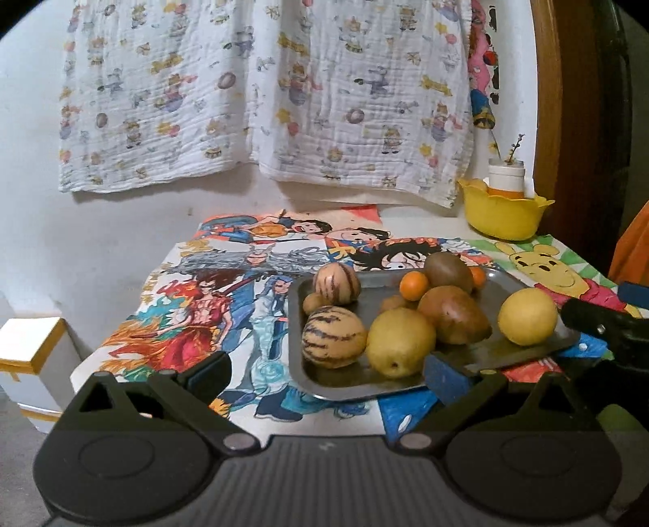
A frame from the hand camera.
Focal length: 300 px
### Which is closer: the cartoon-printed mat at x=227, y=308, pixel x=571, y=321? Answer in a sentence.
In this photo, of the cartoon-printed mat at x=227, y=308 and pixel x=571, y=321, the one closer to the camera is pixel x=571, y=321.

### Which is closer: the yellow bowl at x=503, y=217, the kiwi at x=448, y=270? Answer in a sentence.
In this photo, of the yellow bowl at x=503, y=217 and the kiwi at x=448, y=270, the one closer to the camera is the kiwi.

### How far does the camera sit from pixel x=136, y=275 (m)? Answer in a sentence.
Looking through the camera, pixel x=136, y=275 is about 0.653 m away.

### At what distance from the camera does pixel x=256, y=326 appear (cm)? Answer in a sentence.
From the viewpoint of this photo, pixel x=256, y=326 is 30.2 cm away.

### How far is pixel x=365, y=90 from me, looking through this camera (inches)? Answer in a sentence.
Relative to the camera, pixel x=365, y=90 sits at a depth of 20.1 in.

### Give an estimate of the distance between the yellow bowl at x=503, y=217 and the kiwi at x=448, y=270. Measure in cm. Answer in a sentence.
Between the yellow bowl at x=503, y=217 and the kiwi at x=448, y=270, the distance is 29.3 cm.

